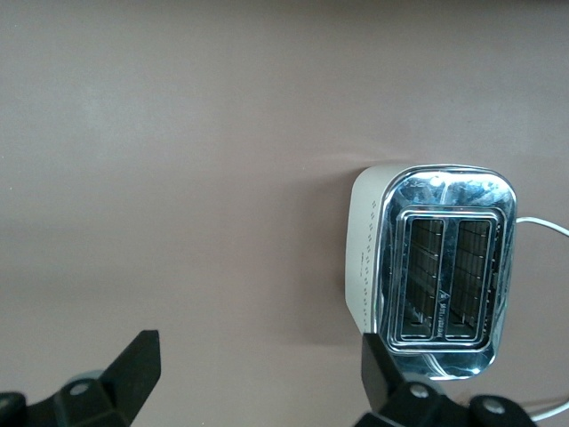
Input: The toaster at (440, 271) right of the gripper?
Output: Yes
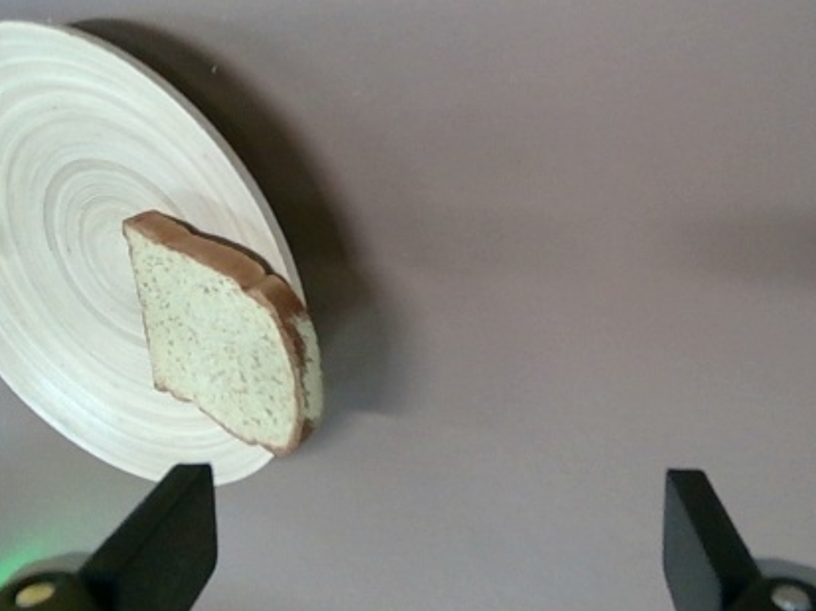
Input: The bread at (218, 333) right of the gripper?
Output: No
